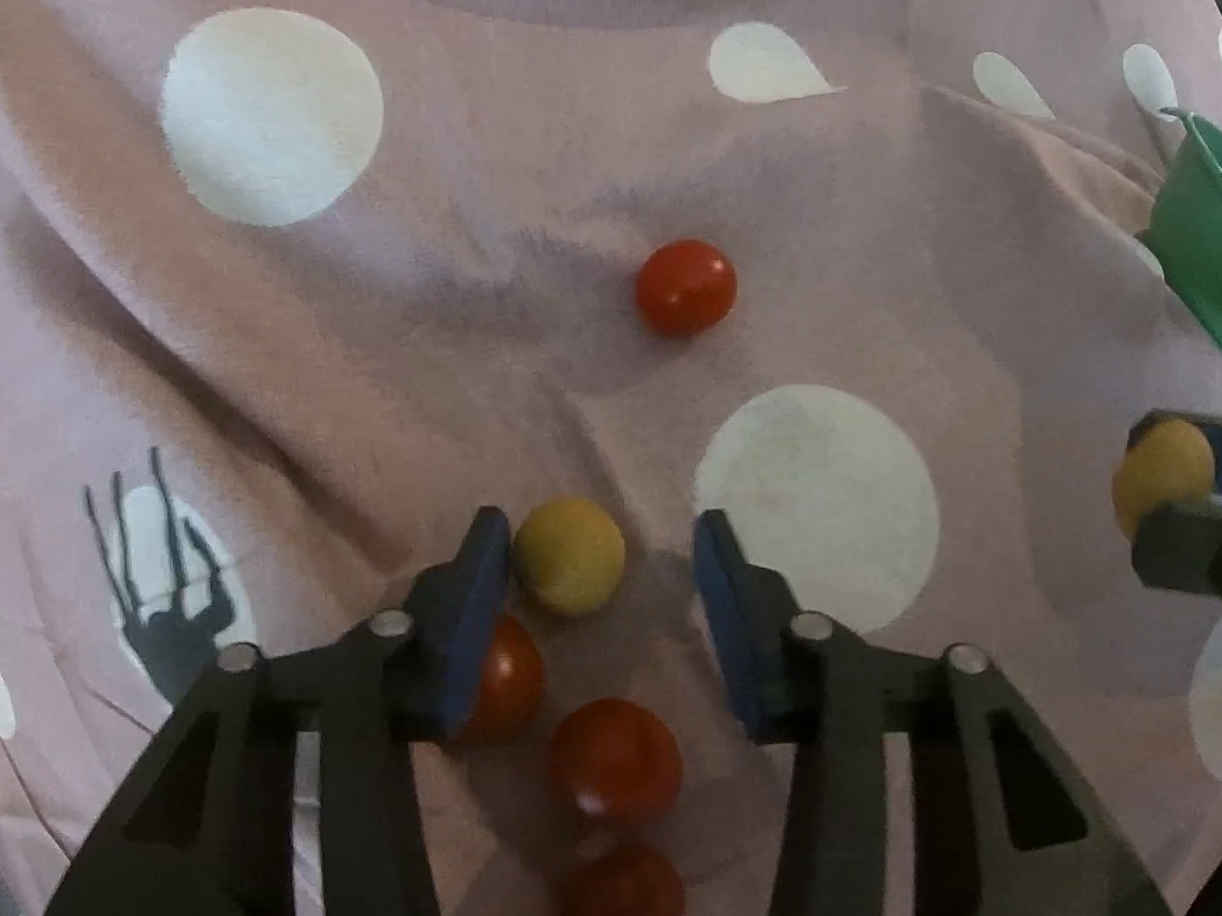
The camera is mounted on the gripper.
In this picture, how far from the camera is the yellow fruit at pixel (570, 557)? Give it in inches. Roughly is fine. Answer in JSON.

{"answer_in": 4}

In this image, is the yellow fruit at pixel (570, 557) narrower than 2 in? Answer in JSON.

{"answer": true}

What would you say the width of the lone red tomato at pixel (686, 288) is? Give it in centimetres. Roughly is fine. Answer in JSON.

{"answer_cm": 3}

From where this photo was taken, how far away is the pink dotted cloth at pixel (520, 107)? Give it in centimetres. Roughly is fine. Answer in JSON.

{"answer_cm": 15}

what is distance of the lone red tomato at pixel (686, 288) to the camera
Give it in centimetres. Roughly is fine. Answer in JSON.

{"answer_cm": 14}

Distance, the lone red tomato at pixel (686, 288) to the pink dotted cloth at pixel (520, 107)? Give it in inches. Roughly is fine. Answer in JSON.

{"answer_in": 3}

